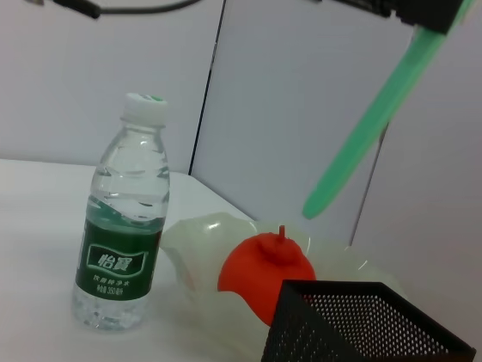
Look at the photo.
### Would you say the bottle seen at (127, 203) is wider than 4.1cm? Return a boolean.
true

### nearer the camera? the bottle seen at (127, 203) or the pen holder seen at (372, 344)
pen holder

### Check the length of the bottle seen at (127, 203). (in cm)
18

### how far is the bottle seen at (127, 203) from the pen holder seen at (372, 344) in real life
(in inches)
7

